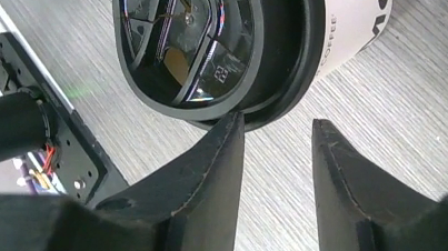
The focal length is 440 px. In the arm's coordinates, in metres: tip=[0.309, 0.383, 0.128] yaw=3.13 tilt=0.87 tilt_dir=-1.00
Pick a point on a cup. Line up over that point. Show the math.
Cup: pixel (244, 1)
Where the gripper would land: (275, 128)
Gap right in the image ≈ -0.002 m
Gap up in the image ≈ 0.043 m
Image right, in the arm's axes = (cos(yaw), sin(yaw)) = (cos(3.13), sin(3.13)) = (-1.000, 0.012)
Image up, in the arm's axes = (-sin(yaw), cos(yaw)) = (-0.012, -1.000)
Move = gap right * image right + gap up * image up = -0.002 * (-1.000, 0.012) + 0.043 * (-0.012, -1.000) = (0.001, -0.043) m
Goal = tip + move = (0.309, 0.383) + (0.001, -0.043) = (0.310, 0.340) m
Length of the move = sqrt(0.001^2 + (-0.043)^2) = 0.043 m
Lined up to begin with (within 0.02 m)? 0.043 >= 0.02, so no
